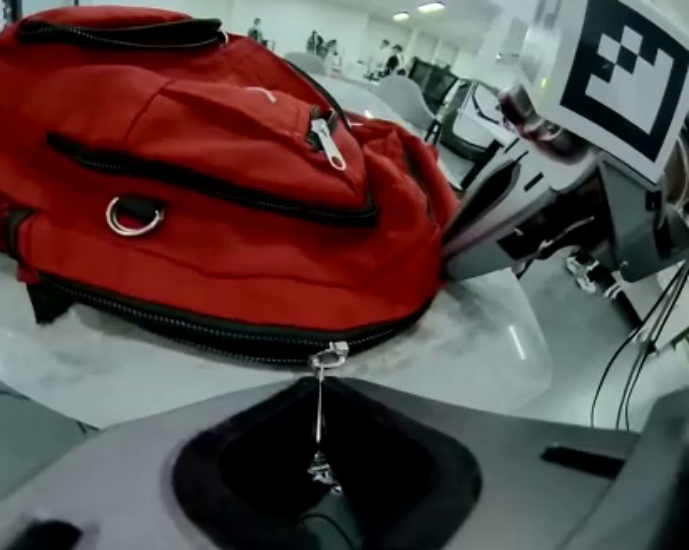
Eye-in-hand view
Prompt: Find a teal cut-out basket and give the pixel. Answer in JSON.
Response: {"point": null}

